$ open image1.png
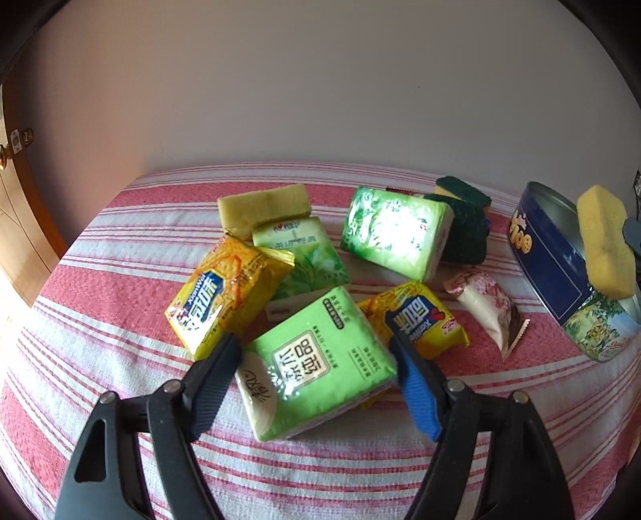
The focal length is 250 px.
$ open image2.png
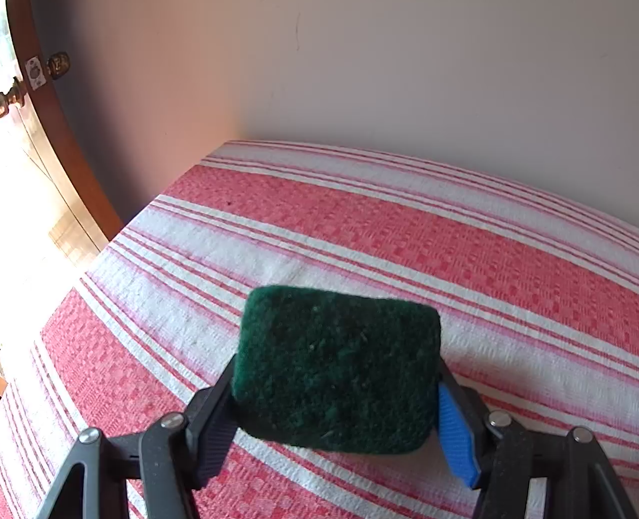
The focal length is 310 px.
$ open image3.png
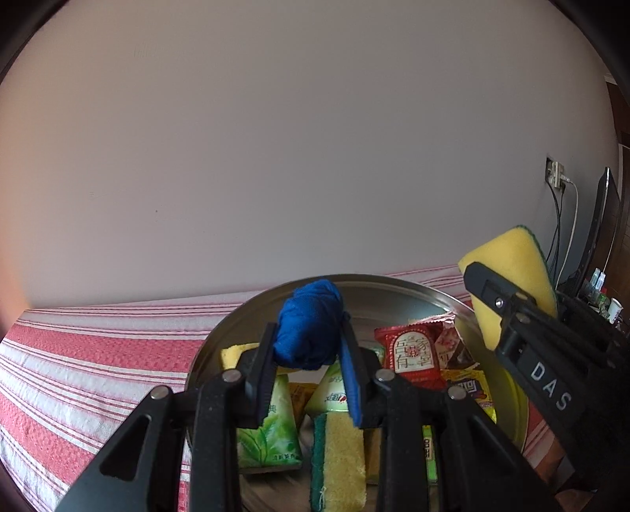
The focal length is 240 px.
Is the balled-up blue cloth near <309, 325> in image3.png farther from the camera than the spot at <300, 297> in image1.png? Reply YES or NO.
NO
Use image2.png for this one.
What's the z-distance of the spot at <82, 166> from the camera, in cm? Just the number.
38.3
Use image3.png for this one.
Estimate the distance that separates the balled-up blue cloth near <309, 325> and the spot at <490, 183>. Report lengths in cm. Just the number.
57.5
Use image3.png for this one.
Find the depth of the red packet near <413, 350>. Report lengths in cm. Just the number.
16.6
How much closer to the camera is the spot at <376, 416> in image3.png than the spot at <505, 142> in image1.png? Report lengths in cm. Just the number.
20.8
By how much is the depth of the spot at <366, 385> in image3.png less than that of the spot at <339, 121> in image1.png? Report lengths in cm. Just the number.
22.7
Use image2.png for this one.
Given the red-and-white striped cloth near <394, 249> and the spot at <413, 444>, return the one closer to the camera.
spot at <413, 444>
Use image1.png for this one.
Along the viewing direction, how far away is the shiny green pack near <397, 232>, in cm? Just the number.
15.1
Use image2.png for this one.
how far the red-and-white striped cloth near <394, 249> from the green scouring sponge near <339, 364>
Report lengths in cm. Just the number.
10.9
